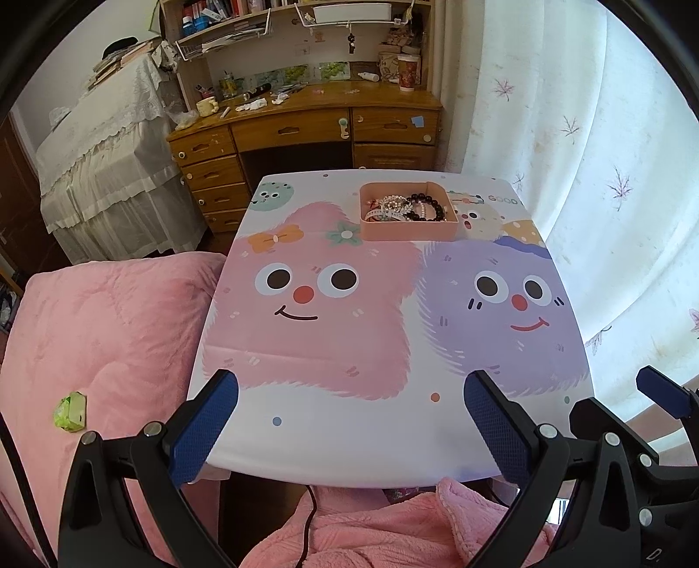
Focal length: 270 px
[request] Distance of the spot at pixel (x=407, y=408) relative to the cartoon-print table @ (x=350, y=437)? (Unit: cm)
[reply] The Euclidean distance from the cartoon-print table @ (x=350, y=437) to the spot at pixel (x=407, y=408) measures 8.4 cm.
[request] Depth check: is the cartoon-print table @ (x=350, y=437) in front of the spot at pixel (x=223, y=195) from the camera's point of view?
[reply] Yes
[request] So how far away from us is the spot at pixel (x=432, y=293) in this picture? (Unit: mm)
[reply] The depth of the spot at pixel (x=432, y=293) is 415 mm.
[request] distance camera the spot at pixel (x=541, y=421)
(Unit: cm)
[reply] The distance between the lens and the spot at pixel (x=541, y=421) is 28.5 cm.
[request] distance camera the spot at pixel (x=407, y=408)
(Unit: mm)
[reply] The camera sees the spot at pixel (x=407, y=408) at a depth of 324 mm.
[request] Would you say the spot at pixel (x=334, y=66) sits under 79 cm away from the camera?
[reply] No
